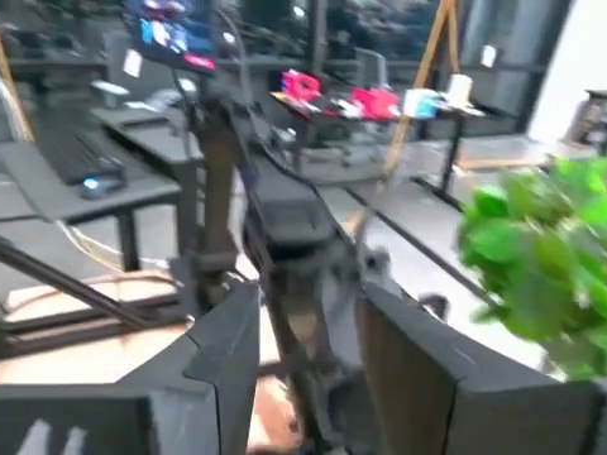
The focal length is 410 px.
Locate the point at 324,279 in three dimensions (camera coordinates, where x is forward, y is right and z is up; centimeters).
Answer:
(31.5, 1.5, -4.0)

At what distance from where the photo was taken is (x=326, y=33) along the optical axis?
3.613 metres

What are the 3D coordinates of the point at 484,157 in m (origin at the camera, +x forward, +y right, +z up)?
(4.346, 1.851, 0.722)

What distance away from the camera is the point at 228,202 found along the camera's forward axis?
24.41 inches

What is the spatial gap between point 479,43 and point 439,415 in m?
4.836

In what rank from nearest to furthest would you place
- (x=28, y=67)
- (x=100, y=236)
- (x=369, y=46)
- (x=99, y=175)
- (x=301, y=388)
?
(x=301, y=388) → (x=99, y=175) → (x=100, y=236) → (x=28, y=67) → (x=369, y=46)

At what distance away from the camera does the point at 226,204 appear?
62.0cm

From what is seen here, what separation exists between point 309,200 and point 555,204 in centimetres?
18.6

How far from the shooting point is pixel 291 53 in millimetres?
3492

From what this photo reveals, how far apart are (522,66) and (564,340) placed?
196.21 inches

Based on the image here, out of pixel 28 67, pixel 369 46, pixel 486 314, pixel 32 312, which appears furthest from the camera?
pixel 369 46

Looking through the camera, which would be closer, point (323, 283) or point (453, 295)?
point (323, 283)

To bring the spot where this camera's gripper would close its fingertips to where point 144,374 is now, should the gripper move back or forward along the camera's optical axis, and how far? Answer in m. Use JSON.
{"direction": "back", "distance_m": 0.051}

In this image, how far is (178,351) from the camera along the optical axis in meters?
0.066

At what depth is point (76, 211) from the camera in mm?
955

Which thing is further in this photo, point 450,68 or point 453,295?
point 450,68

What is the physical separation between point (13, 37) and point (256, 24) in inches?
74.07

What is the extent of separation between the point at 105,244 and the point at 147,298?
1951 mm

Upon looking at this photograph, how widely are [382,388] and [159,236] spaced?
2.643 meters

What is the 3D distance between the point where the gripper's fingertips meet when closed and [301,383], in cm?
24.2

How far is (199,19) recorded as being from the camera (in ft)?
3.717

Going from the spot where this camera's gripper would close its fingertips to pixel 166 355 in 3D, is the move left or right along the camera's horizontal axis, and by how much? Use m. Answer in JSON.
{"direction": "left", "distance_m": 0.025}

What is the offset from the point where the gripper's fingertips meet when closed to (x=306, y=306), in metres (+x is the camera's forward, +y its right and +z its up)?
(0.210, -0.001, -0.043)

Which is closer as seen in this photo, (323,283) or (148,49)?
(323,283)

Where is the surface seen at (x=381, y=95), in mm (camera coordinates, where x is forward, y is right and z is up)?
(2931, 540, 931)

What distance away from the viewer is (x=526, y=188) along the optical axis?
12.99 inches

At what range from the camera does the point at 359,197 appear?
357.3cm
